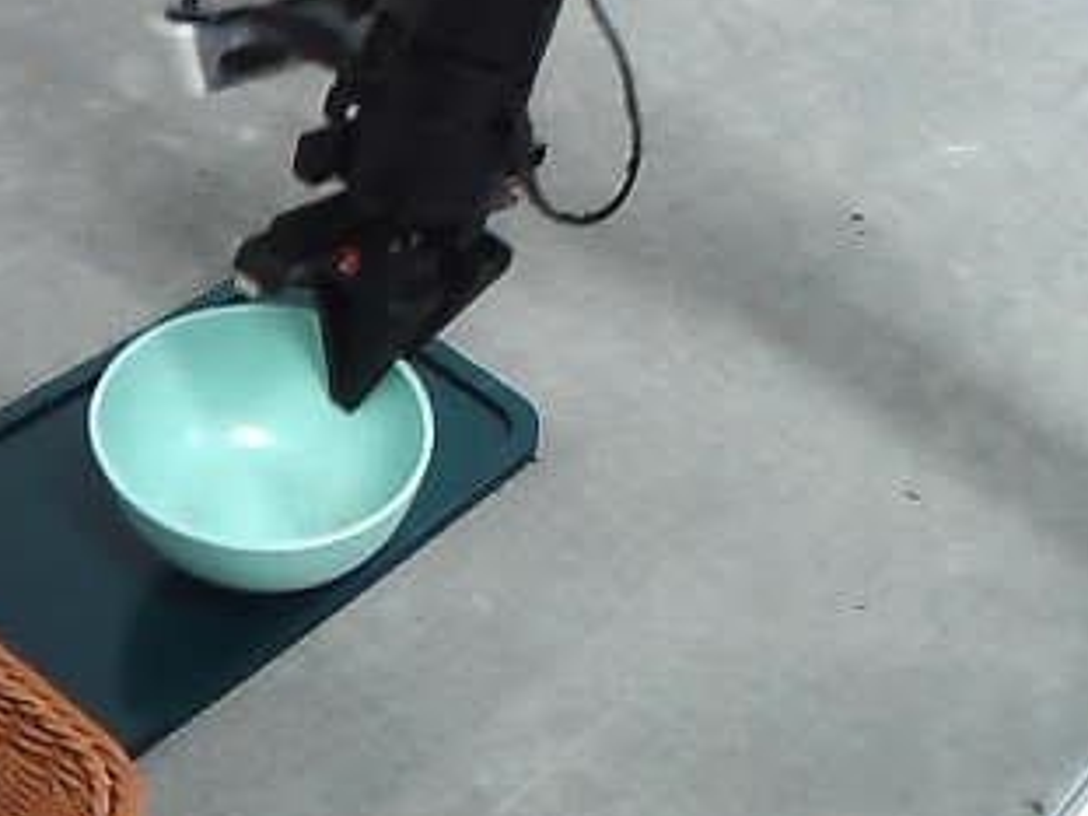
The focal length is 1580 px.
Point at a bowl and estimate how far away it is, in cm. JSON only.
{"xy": [267, 488], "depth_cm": 63.2}
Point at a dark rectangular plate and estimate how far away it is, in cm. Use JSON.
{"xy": [5, 513], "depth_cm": 61.6}
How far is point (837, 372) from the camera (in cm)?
73.9
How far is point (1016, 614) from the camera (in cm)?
65.4
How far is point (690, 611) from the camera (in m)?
0.632
